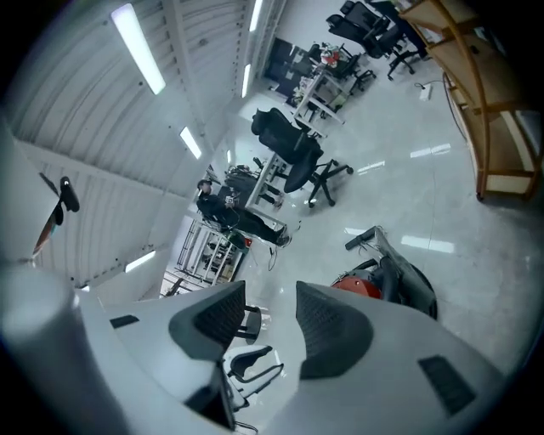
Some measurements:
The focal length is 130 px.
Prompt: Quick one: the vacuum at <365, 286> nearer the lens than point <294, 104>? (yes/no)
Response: Yes

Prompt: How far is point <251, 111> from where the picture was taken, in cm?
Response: 351 cm, roughly.

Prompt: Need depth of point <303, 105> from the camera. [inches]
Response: Its depth is about 66 in.

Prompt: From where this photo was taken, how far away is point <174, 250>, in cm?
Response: Maybe 413 cm.

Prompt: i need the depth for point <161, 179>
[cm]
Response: About 239 cm.

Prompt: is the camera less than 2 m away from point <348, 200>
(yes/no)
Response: Yes

